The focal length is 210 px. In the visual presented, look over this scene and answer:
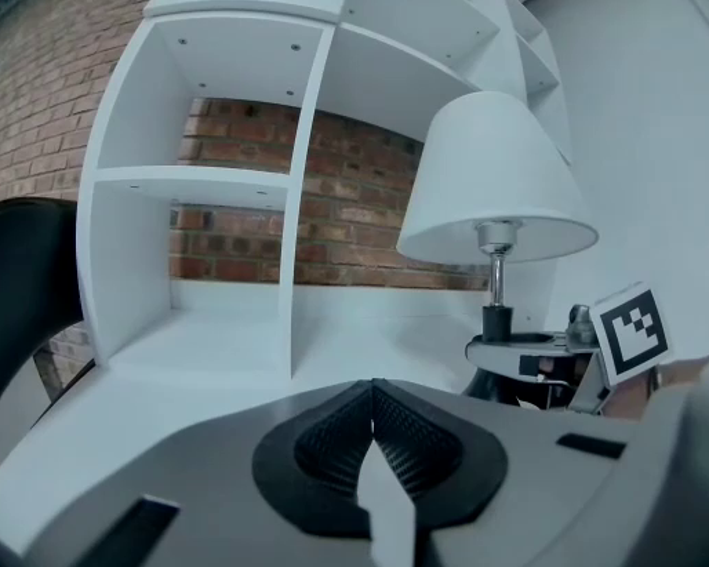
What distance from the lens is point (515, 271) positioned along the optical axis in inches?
22.82

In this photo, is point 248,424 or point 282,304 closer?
point 248,424

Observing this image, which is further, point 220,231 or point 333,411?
point 220,231

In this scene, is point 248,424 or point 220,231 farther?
point 220,231

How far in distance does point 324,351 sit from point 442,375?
203 mm

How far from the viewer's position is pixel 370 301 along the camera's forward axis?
1.754ft

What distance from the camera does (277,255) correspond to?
0.503m

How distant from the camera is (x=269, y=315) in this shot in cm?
45.0

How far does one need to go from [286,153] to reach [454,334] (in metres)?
0.620

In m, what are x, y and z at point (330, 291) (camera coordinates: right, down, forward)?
(-0.058, 0.020, 0.496)

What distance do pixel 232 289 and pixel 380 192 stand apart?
1.470ft

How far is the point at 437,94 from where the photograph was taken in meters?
0.286

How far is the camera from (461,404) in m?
0.076

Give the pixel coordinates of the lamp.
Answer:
(494, 178)

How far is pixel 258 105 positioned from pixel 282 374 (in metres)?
0.600

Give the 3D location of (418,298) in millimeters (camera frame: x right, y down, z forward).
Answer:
(184, 45, 583)

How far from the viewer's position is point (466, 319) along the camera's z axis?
0.611m

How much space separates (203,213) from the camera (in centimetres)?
42.3
